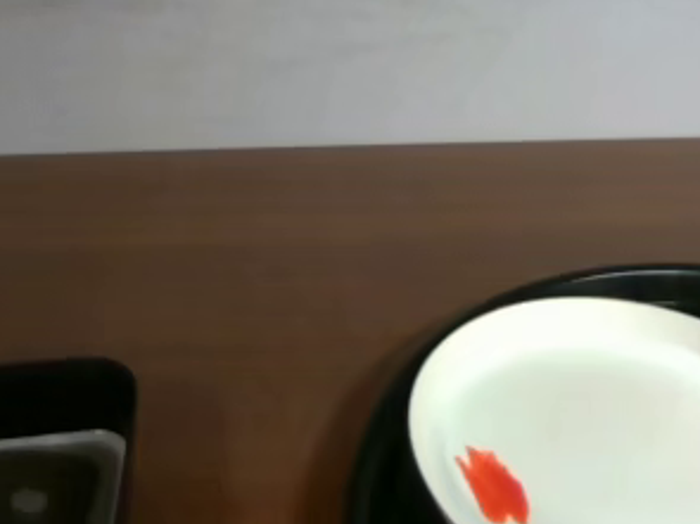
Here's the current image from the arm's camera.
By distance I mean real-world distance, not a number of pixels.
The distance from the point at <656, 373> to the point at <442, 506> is 0.156 m.
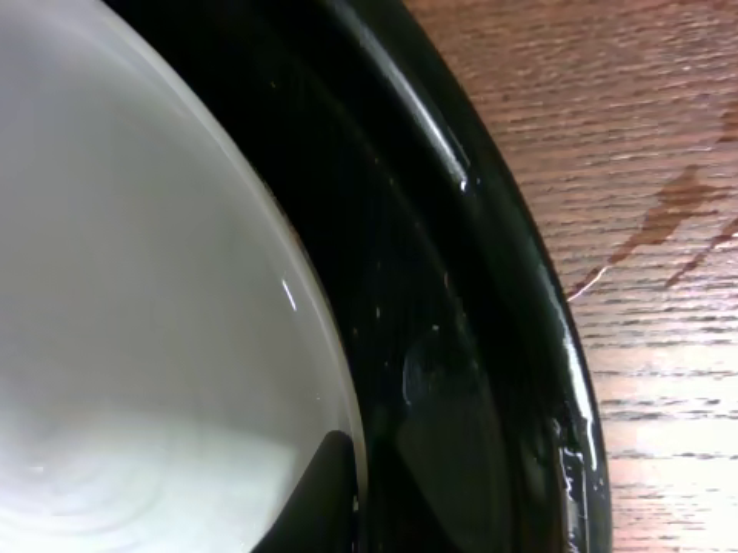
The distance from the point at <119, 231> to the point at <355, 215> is 0.052 m.
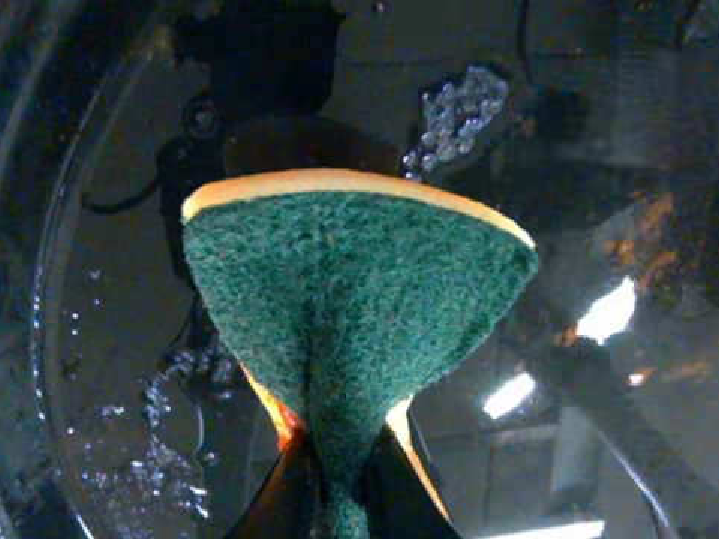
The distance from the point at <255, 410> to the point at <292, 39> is 0.101 m.
